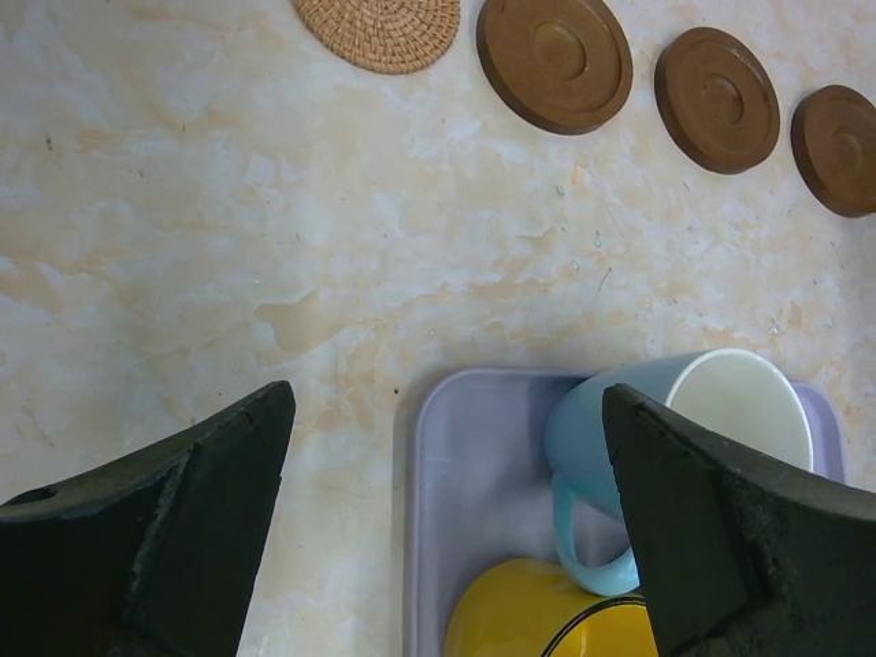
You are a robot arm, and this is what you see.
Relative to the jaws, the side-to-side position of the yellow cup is 3 cm to the right.
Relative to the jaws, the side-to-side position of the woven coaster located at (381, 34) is 4 cm to the left.
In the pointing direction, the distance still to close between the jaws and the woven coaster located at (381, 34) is 24 cm.
